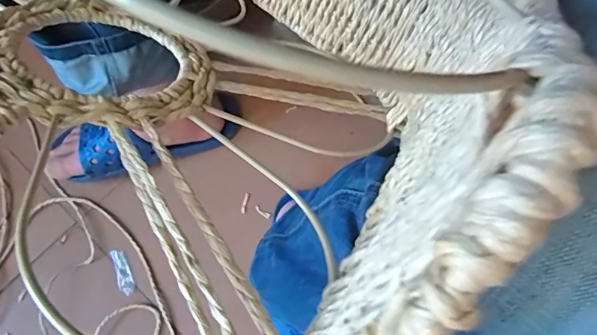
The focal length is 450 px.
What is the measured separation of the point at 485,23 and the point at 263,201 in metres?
0.471

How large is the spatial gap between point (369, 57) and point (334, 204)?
11.2 centimetres

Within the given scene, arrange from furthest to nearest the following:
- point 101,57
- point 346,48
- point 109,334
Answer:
point 109,334 > point 101,57 > point 346,48

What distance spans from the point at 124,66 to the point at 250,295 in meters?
0.373

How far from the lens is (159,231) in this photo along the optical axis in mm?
166

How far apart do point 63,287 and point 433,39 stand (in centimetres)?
56.3

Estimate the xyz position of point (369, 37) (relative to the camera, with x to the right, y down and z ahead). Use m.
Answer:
(0.050, -0.091, 0.310)

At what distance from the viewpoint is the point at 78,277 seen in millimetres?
600

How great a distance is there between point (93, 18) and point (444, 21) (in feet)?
0.659

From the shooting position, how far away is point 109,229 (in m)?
0.629

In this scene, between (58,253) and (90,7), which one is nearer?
(90,7)

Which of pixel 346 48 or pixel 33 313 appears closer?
pixel 346 48

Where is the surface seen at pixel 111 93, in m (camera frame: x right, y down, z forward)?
(-0.197, -0.078, 0.468)

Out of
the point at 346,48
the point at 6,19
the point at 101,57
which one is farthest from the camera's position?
the point at 101,57

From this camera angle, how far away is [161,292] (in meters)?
0.604

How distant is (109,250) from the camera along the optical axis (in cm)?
61.8

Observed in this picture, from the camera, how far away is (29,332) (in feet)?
1.923

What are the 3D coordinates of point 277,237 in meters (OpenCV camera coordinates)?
(-0.023, 0.075, 0.475)

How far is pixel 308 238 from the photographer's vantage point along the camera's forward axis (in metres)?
0.388

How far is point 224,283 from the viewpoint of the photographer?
616 mm

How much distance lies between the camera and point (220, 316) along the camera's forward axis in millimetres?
140

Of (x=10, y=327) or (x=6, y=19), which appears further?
(x=10, y=327)

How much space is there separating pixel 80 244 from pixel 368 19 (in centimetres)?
51.4
